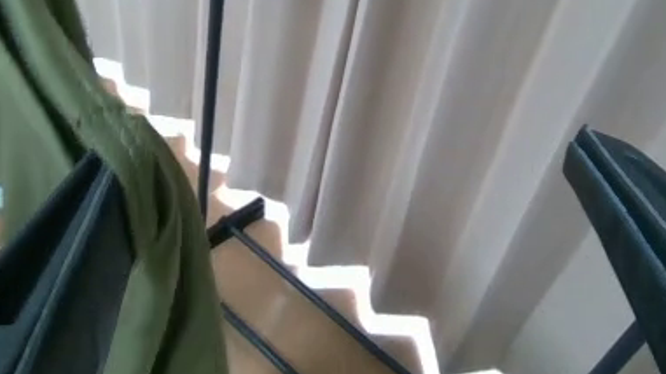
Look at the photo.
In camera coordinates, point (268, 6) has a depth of 93.9 centimetres.
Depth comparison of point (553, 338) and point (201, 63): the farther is point (201, 63).
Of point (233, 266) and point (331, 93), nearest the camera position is point (331, 93).
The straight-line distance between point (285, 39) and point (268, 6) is 6.7 centimetres.
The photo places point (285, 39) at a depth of 92.9 centimetres.
